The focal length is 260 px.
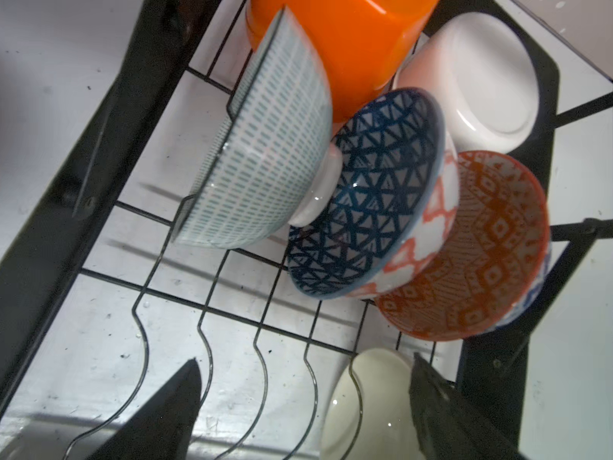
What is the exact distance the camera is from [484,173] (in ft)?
0.510

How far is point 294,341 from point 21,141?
0.203 metres

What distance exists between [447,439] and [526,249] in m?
0.100

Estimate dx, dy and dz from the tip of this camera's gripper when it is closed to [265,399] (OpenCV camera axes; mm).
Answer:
(-28, 59, 84)

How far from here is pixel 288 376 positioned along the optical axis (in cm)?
18.4

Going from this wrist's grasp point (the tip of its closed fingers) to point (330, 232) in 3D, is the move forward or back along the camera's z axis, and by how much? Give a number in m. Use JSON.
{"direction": "forward", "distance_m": 0.062}

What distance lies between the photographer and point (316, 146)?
115mm

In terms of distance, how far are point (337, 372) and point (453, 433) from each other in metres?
0.137

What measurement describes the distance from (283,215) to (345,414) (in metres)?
0.160

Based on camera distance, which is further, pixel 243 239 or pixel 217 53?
pixel 217 53

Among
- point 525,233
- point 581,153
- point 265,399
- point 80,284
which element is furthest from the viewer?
point 581,153

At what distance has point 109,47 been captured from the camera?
17.1 centimetres

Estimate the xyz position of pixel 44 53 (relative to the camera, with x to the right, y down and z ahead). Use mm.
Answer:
(-161, -102, 160)

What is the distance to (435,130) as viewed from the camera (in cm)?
10.5

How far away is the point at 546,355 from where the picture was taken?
290 millimetres

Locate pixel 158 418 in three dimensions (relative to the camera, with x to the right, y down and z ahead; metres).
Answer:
(-0.039, 0.046, 0.069)

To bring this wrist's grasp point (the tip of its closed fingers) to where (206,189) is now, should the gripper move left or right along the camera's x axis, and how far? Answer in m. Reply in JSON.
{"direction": "left", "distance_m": 0.035}

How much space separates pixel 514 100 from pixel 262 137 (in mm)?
205

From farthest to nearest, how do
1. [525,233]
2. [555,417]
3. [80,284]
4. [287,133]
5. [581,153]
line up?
[581,153]
[555,417]
[80,284]
[525,233]
[287,133]

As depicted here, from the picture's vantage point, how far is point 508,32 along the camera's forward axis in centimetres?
19.4

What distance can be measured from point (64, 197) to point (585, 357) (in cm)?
51.6

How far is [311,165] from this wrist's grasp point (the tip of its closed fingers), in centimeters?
8.0

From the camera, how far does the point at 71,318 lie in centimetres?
15.2

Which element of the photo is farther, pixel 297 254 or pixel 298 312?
pixel 298 312

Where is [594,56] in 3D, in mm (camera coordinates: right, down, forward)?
(462, -262, 405)

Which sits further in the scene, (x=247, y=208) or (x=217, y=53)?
(x=217, y=53)

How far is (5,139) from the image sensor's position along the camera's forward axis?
0.150 m
